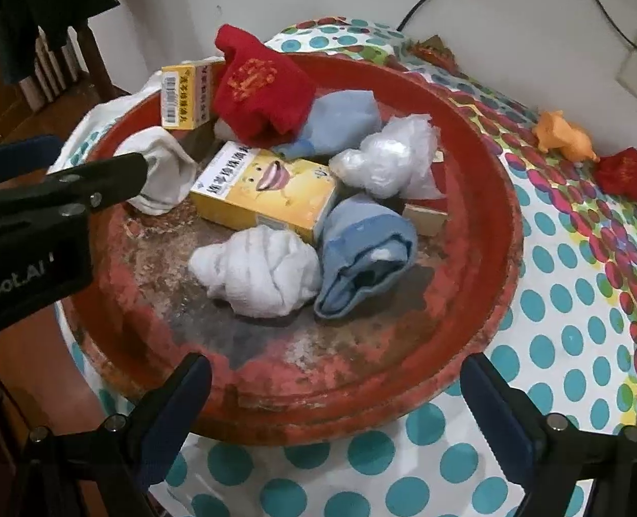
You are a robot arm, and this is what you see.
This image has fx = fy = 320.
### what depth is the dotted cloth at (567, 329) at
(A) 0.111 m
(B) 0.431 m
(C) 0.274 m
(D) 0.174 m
(D)

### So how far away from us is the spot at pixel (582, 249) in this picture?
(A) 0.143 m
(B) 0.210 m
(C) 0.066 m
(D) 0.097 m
(B)

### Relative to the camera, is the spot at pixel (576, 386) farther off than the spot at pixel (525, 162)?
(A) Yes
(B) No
(B)

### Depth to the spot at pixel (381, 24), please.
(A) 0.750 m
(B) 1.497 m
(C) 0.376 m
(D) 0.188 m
(C)

